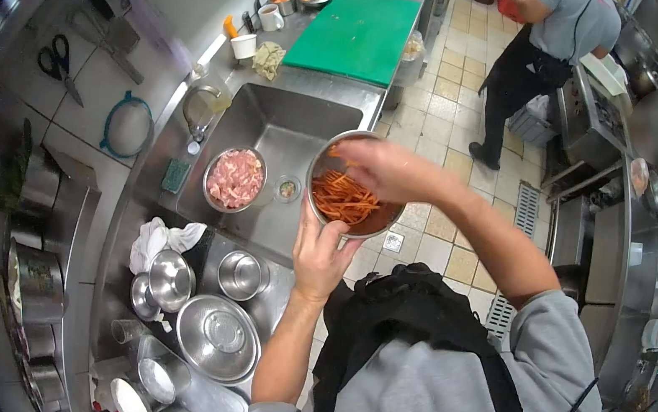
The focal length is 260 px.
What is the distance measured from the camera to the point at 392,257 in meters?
1.534

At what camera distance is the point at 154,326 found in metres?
0.653

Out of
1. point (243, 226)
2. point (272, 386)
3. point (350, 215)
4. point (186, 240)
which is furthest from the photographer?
point (243, 226)

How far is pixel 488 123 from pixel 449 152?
370 millimetres

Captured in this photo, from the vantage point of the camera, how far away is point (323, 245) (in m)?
0.340

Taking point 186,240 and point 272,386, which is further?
point 186,240

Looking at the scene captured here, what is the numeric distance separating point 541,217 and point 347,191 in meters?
1.951

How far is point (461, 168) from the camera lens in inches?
64.07

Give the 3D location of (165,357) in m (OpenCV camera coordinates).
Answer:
(-0.513, 0.463, 0.573)

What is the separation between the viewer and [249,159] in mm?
826

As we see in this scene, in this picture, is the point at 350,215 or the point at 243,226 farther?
the point at 243,226

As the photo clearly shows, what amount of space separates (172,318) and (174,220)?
1.057ft

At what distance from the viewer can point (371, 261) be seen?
61.40 inches

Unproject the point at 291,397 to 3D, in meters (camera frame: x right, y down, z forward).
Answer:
(-0.065, 0.305, 0.325)

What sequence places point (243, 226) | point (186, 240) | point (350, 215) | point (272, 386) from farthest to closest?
1. point (243, 226)
2. point (186, 240)
3. point (350, 215)
4. point (272, 386)

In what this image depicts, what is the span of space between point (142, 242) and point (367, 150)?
771 millimetres

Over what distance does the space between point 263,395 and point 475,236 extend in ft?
1.273

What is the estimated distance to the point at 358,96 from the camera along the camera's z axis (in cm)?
77.7

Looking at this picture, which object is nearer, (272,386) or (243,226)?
(272,386)

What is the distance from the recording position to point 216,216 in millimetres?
1036

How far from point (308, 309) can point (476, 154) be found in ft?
5.729

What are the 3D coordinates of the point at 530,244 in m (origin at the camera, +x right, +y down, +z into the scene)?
(0.246, 0.047, 0.243)

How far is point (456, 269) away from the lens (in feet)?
4.732
